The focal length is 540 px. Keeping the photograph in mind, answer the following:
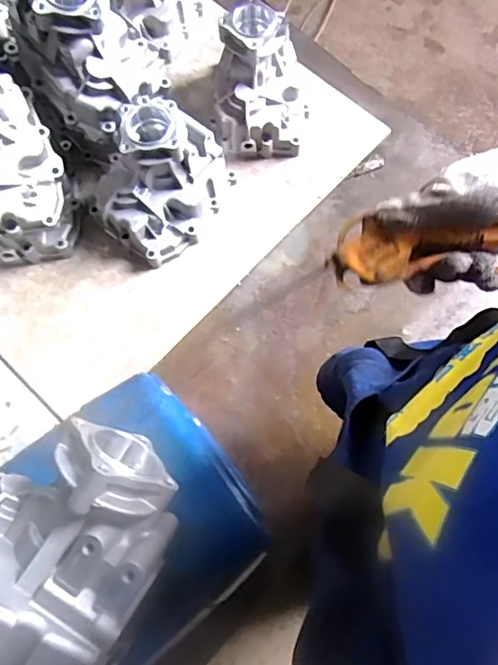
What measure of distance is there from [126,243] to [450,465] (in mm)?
809

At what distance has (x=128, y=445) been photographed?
551mm

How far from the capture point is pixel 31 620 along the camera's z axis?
18.21 inches

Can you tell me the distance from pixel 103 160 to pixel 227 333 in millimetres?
402

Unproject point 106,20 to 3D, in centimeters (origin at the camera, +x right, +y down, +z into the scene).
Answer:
(-22.6, -49.7, 84.4)

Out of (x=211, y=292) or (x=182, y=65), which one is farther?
(x=182, y=65)

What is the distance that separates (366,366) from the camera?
0.439 meters

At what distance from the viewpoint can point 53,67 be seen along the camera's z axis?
0.824 metres

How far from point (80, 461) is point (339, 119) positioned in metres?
0.816

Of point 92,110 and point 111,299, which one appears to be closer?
point 92,110

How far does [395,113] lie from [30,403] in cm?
85.7

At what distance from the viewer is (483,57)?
159.5 centimetres

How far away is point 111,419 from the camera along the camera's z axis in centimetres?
64.7

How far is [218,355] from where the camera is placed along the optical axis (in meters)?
0.929

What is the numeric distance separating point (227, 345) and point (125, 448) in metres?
0.404

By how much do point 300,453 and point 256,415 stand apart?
0.304 ft

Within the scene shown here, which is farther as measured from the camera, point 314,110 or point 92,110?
point 314,110

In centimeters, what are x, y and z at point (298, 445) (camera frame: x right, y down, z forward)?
(8.1, 17.8, 87.7)

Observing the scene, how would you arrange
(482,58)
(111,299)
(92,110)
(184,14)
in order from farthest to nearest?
(482,58)
(184,14)
(111,299)
(92,110)

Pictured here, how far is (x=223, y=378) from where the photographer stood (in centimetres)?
91.8

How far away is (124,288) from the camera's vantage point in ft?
3.117

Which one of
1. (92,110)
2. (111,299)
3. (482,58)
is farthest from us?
(482,58)

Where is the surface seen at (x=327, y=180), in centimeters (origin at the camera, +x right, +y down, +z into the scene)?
(15.0, -29.0, 100.3)
